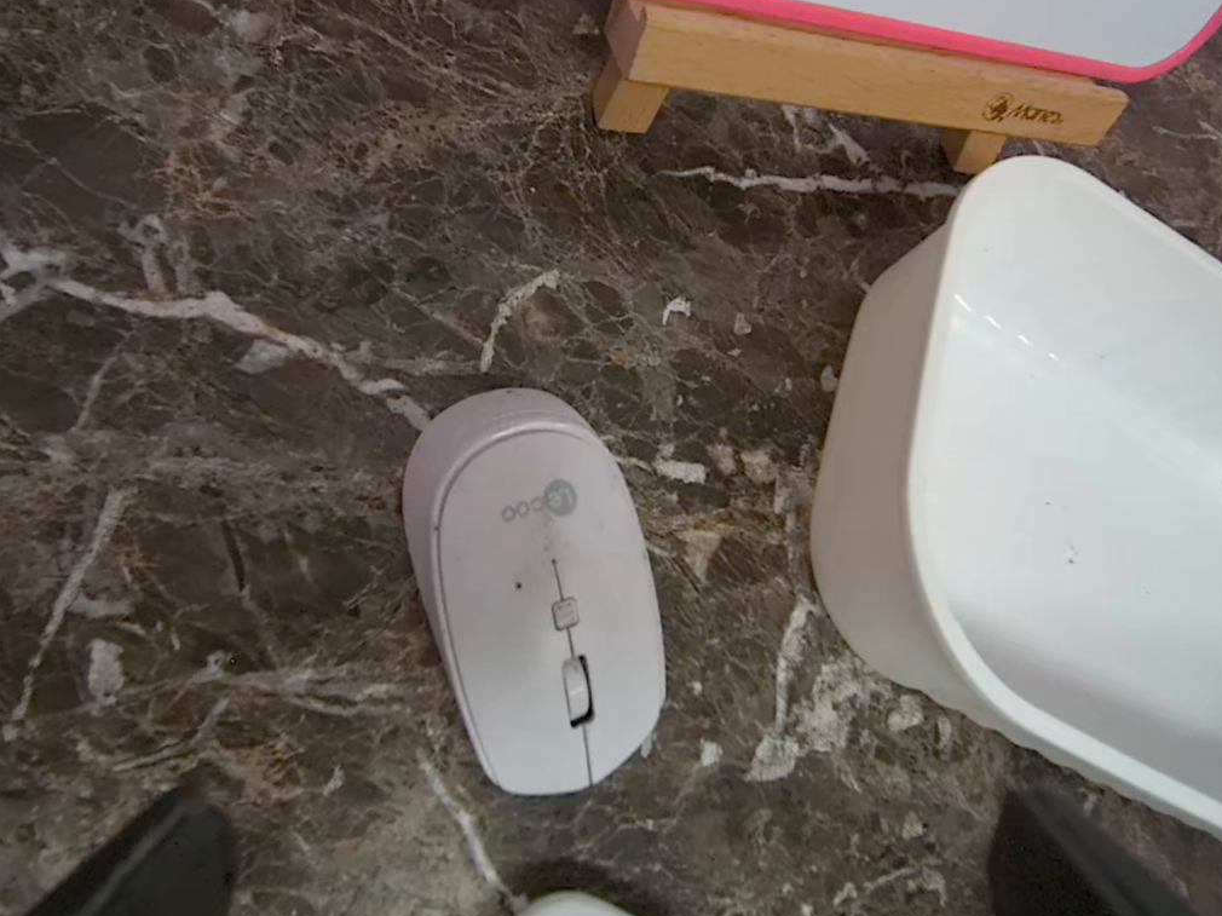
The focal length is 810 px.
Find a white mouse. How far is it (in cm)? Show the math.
Location: (520, 513)
Edges: (428, 620), (646, 559)
Size in pixels = √((646 - 428)² + (620 - 559)²) = 226 px
Real size ≈ 5.7 cm
Distance from the camera = focal length · real size / size in pixels = 810 · 5.7 / 226 = 20.4 cm
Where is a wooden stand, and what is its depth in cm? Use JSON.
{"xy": [674, 45], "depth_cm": 22.7}
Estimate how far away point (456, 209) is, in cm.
25.0
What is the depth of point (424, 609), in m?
0.216
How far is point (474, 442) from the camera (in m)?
0.205
